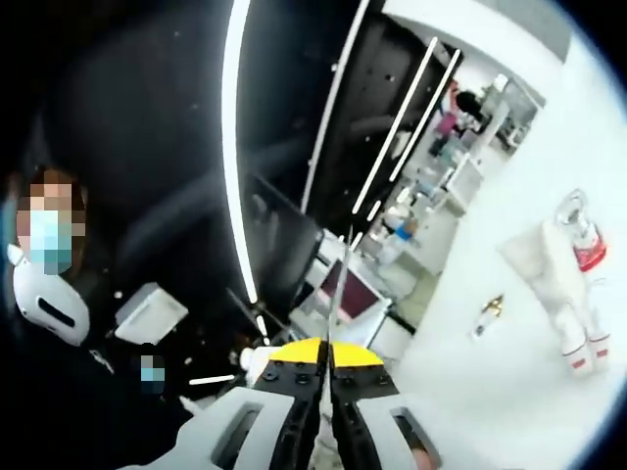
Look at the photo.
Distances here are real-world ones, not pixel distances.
### how far apart the spot at pixel <406, 372> and the spot at pixel <468, 248>
0.50m

### Looking at this photo, what's the depth of the spot at pixel <380, 234>?
4.46m

### Please determine whether the spot at pixel <496, 258> is closer to the camera than the spot at pixel <342, 213>. Answer yes or no.
yes

